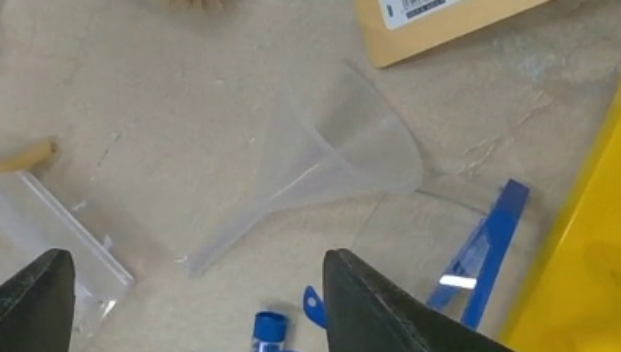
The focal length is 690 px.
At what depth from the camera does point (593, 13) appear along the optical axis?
0.246 m

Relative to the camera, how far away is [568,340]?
0.238 metres

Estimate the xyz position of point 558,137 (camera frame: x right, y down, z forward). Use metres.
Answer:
(0.084, -0.013, 0.250)

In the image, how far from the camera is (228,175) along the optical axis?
0.280 m

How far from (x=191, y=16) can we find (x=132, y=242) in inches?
3.94

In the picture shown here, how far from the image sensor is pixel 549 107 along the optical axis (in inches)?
9.86

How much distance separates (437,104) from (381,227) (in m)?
0.050

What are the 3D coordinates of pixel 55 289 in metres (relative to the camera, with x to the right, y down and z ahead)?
(-0.048, 0.022, 0.123)

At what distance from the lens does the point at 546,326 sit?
0.239 m

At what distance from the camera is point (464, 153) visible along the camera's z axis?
25.7 cm

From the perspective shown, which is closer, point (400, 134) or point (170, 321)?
point (400, 134)

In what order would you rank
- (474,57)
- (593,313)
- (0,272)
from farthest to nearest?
(0,272) → (474,57) → (593,313)

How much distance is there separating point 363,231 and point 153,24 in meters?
0.124

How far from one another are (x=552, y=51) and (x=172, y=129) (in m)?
0.147

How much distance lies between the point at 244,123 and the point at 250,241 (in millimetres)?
48

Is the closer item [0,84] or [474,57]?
[474,57]

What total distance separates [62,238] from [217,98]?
0.089 m

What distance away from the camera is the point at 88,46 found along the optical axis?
0.294 metres

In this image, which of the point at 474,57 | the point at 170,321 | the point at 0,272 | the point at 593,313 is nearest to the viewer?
the point at 593,313

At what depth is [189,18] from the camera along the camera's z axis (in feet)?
0.926

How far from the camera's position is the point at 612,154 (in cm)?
23.3

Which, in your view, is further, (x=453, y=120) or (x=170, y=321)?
(x=170, y=321)

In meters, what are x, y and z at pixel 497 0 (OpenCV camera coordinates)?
(0.059, -0.057, 0.235)
